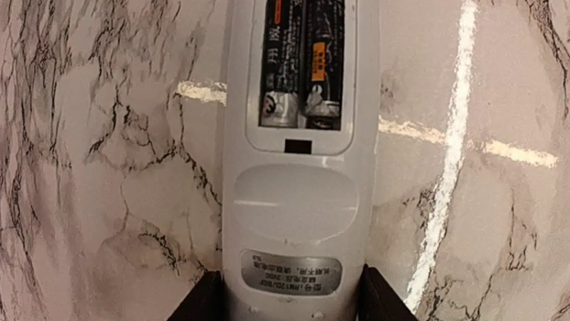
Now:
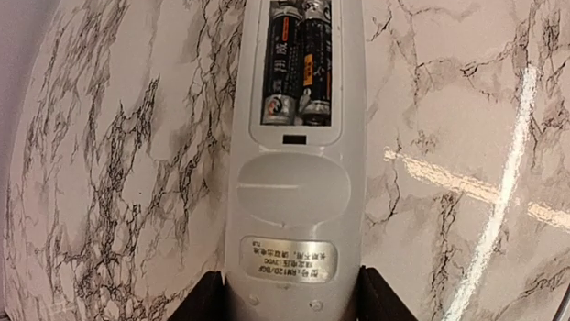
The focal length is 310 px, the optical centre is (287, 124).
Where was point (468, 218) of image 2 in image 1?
[471, 226]
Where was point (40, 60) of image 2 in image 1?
out of view
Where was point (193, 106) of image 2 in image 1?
[6, 97]
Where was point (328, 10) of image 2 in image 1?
moved
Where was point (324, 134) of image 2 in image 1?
moved
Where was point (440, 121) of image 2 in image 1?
[395, 46]
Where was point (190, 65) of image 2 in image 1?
[1, 37]
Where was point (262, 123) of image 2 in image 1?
moved
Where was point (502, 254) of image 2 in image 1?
[528, 270]
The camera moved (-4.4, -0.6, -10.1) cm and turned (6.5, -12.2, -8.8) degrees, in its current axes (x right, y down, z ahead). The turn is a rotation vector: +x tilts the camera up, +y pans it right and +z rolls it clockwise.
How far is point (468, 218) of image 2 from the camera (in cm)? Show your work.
In image 1: (471, 226)
Lens distortion: too large to triangulate
Estimated depth ≈ 17.2 cm
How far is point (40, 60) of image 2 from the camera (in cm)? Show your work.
In image 1: out of view, so can't triangulate
Estimated depth ≈ 38.4 cm
